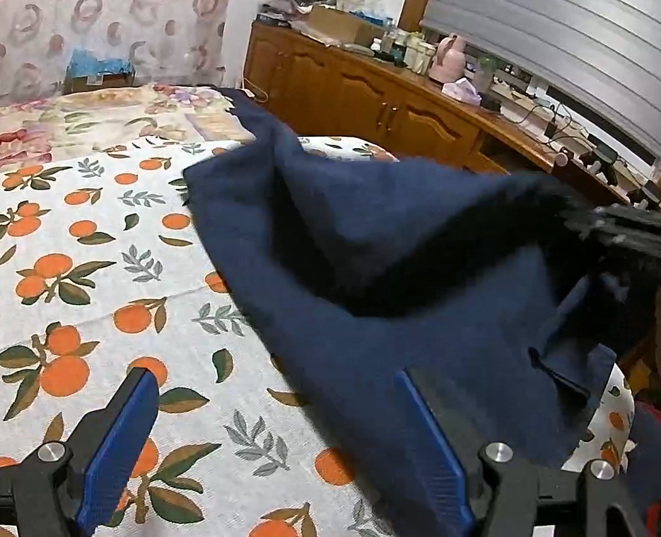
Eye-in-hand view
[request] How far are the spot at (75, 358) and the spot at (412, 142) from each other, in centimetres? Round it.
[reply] 151cm
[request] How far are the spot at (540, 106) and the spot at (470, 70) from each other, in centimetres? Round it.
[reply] 36cm
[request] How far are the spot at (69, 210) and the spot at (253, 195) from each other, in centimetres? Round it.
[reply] 14cm
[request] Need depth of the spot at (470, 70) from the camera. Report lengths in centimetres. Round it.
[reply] 158cm
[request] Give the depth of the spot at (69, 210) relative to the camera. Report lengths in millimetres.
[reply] 242mm
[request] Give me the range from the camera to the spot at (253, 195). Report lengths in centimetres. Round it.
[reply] 30cm
